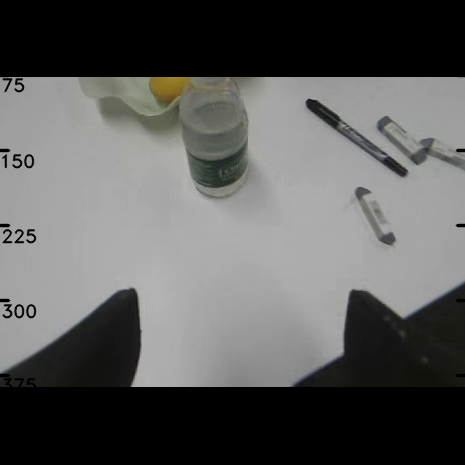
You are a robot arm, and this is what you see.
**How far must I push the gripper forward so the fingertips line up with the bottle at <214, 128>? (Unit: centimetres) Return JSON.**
{"answer_cm": 21.9}

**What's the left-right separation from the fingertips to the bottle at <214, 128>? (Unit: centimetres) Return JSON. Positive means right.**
{"right_cm": -1.9}

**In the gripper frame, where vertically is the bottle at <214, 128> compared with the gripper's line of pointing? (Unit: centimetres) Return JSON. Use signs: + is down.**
{"down_cm": -2.4}

